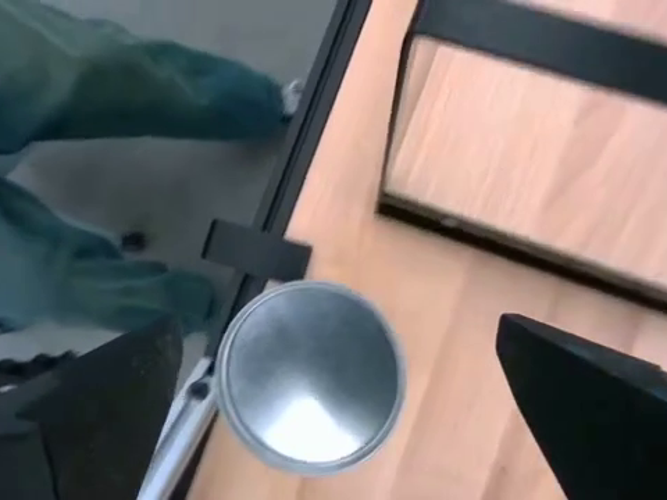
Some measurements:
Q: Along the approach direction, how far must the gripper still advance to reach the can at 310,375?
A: 0.044 meters forward.
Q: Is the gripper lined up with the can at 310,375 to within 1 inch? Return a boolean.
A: False
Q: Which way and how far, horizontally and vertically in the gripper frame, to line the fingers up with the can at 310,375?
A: 0.008 meters left, 0.044 meters down.
